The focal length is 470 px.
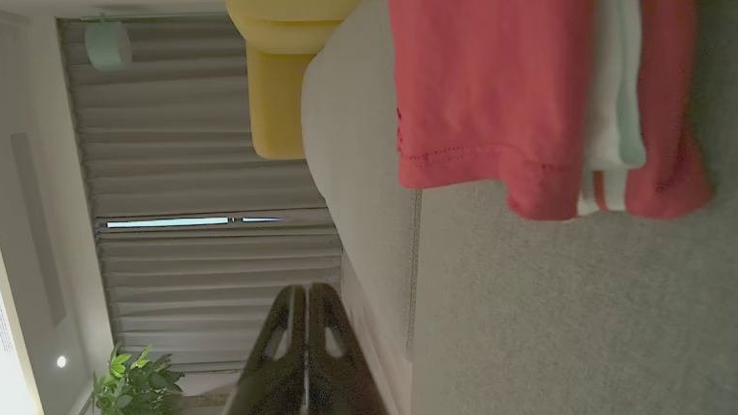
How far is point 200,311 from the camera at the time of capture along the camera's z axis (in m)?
3.907

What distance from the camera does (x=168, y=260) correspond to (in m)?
3.753

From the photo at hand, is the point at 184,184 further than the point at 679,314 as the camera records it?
Yes

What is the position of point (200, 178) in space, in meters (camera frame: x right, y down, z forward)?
(-1.330, -0.233, 3.644)

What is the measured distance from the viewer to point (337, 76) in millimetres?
1081

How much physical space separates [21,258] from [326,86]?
292.4 centimetres

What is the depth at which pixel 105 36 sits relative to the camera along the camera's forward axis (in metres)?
2.839

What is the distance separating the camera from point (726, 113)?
137 millimetres

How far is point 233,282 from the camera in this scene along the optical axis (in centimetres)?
389.3

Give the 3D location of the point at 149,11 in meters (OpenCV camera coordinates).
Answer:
(-1.489, -1.334, 3.183)

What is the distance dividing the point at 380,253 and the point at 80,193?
3.562 metres

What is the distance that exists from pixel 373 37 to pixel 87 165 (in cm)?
351.8

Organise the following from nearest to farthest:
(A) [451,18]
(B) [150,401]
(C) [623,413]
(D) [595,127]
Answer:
1. (D) [595,127]
2. (C) [623,413]
3. (A) [451,18]
4. (B) [150,401]

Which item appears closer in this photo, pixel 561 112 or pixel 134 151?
pixel 561 112

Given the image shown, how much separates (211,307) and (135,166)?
1329 mm

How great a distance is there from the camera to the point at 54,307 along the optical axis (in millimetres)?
3359

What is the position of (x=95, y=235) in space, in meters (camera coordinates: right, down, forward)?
(-2.206, 0.210, 3.556)

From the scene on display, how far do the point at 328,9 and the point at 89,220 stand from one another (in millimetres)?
3147

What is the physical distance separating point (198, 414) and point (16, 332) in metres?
1.478

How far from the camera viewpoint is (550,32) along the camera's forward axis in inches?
5.61

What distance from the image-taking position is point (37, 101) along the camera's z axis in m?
3.242

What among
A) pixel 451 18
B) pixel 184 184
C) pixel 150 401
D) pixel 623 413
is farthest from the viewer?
pixel 184 184

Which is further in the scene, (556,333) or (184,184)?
(184,184)
